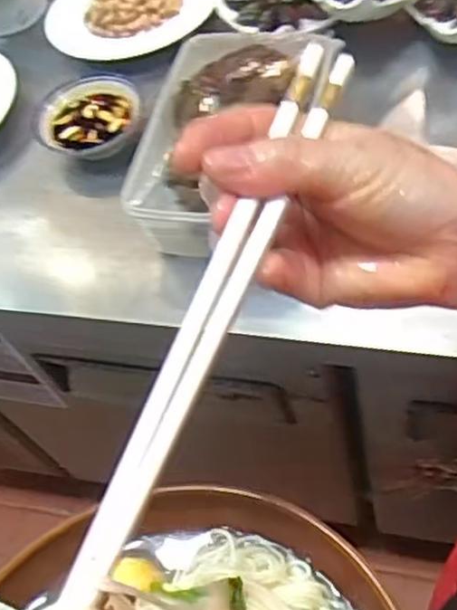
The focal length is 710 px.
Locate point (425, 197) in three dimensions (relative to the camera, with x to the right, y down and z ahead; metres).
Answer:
(0.074, -0.040, 0.265)

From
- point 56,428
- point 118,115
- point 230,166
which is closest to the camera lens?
point 230,166

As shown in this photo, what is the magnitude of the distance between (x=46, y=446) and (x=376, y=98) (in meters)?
0.714

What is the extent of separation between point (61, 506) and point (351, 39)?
3.447ft

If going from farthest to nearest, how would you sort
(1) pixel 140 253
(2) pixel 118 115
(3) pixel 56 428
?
1. (3) pixel 56 428
2. (2) pixel 118 115
3. (1) pixel 140 253

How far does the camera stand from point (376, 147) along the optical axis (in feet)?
0.868

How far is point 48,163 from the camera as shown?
0.817 m

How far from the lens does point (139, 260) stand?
0.746m

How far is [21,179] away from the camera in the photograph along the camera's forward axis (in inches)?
32.48

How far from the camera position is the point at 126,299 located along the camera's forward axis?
0.722 m

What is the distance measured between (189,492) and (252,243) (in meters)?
0.100

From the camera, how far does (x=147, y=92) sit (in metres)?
0.816

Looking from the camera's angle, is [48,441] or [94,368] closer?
[94,368]

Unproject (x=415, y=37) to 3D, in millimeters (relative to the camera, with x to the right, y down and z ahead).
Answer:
(206, -292, 792)

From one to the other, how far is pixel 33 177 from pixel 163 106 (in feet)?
0.628

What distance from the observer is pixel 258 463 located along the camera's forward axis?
0.921 metres

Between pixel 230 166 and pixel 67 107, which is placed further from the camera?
pixel 67 107

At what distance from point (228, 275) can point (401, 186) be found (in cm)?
7.7

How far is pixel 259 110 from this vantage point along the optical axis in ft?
0.928

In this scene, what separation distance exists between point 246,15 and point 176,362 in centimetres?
73.7

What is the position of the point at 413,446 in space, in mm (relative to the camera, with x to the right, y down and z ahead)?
(217, 166, 812)

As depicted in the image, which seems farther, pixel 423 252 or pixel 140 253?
pixel 140 253

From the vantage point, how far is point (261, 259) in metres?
0.245
